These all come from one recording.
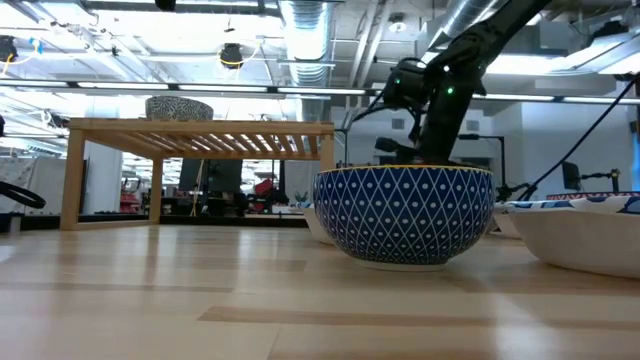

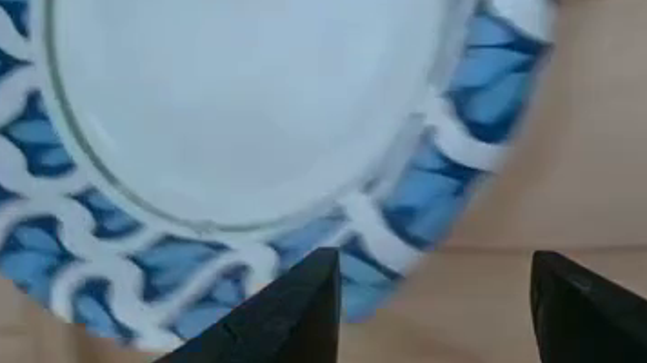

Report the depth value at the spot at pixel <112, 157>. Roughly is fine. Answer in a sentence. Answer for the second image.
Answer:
In camera coordinates, the spot at pixel <112, 157> has a depth of 186 mm.
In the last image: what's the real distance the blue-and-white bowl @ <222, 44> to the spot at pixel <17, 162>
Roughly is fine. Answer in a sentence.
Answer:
The straight-line distance between the blue-and-white bowl @ <222, 44> and the spot at pixel <17, 162> is 67 mm.
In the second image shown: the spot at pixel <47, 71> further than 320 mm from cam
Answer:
No.
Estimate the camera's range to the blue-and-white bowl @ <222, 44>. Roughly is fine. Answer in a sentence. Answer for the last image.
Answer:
Relative to the camera, the blue-and-white bowl @ <222, 44> sits at a depth of 177 mm.
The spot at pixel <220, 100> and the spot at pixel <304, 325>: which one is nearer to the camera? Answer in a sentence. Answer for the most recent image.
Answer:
Measured from the camera, the closer of the spot at pixel <220, 100> and the spot at pixel <304, 325> is the spot at pixel <304, 325>.
